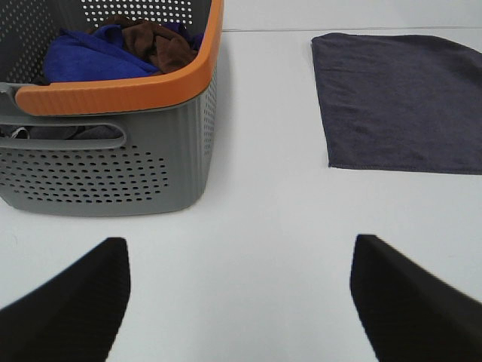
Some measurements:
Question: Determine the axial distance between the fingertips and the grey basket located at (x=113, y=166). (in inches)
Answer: 8.9 inches.

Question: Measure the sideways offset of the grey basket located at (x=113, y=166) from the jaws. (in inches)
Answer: Left by 4.5 inches.

